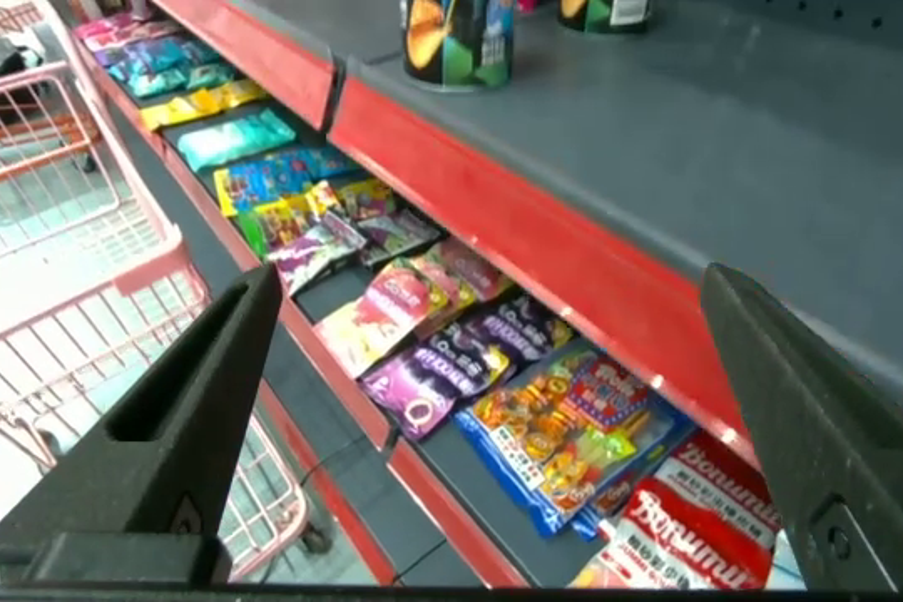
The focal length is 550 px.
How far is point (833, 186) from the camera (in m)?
0.25
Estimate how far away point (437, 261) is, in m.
0.82
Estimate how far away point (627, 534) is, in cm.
51.3
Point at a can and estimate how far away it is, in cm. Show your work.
Pixel: (455, 30)
Edge pixels: (403, 45), (512, 45)
Span in pixels = 512 − 403 = 109 px
Physical span ≈ 5.8 cm
Depth = focal length × physical span / span in pixels = 550 × 5.8 / 109 = 29.3 cm
